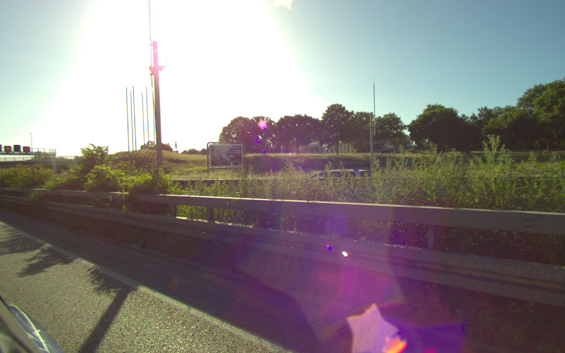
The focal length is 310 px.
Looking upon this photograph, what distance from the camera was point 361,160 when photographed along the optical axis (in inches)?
2807

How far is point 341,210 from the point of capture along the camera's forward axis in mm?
4015

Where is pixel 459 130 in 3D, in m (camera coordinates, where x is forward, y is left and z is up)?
(61.40, -34.95, 8.88)

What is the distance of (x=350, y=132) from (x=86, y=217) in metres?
73.4

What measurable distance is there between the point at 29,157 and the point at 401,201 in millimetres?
98457

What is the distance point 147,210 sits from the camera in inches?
280

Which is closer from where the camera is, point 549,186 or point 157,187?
point 549,186

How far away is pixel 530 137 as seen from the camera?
55.3m

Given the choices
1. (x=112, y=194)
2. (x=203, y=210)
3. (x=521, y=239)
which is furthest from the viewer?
(x=112, y=194)

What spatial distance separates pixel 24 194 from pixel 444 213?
18.6 meters

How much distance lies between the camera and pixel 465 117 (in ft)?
212

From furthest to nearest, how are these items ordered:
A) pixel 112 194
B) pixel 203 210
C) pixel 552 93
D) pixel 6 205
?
1. pixel 552 93
2. pixel 6 205
3. pixel 112 194
4. pixel 203 210

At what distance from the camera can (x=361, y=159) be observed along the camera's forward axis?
71.7 meters

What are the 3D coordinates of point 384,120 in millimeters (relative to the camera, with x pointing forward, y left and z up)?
(72536, -23907, 12730)

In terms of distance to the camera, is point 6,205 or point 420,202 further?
point 6,205

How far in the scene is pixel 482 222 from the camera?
2.99 meters

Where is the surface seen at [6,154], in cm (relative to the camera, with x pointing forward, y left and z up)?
(7476, 6714, 523)

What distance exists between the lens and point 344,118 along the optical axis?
78.5 m

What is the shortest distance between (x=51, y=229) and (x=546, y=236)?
11.7 metres

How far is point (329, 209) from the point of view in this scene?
4042mm

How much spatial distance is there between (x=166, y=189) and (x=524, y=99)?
9220 cm

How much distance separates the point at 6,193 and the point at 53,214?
392 inches

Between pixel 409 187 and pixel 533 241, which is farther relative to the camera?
pixel 409 187
